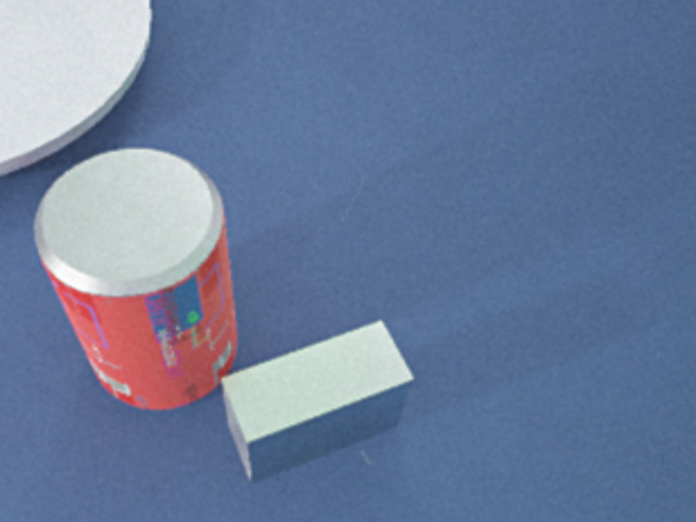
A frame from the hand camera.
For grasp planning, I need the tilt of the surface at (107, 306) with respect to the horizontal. 89°
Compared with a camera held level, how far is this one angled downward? 54°
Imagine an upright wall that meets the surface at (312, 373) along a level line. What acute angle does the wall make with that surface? 90°
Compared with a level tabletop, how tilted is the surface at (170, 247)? 0°
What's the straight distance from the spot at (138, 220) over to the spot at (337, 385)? 107 millimetres
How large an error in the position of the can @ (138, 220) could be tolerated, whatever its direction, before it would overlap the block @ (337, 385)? 19 millimetres
